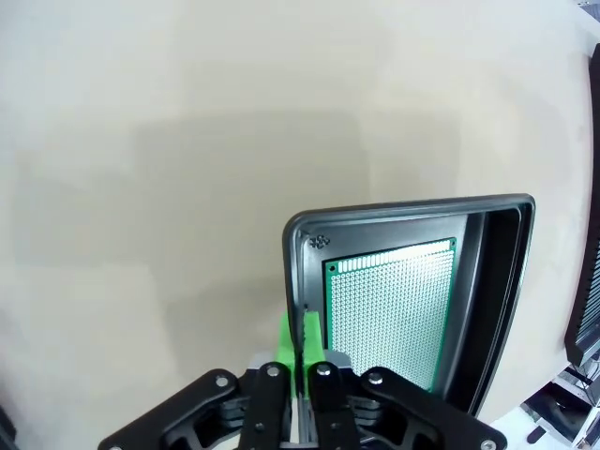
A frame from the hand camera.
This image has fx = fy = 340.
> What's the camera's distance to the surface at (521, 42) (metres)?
0.244 m
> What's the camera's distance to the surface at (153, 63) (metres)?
0.164 m
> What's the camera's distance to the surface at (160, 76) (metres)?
0.167 m
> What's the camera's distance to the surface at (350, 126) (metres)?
0.210 m
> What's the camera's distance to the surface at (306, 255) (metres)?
0.142 m
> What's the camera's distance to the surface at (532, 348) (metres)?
0.363 m
